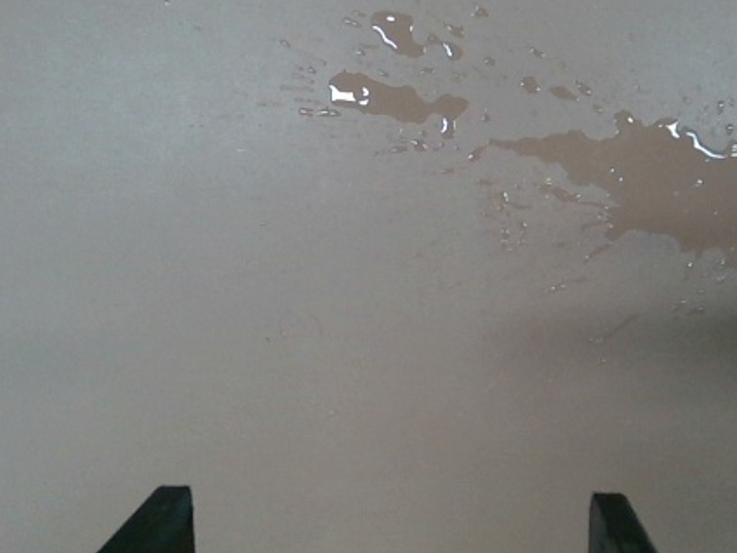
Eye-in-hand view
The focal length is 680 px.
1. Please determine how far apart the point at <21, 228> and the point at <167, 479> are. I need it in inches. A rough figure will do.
11
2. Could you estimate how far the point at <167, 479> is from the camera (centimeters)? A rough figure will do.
68
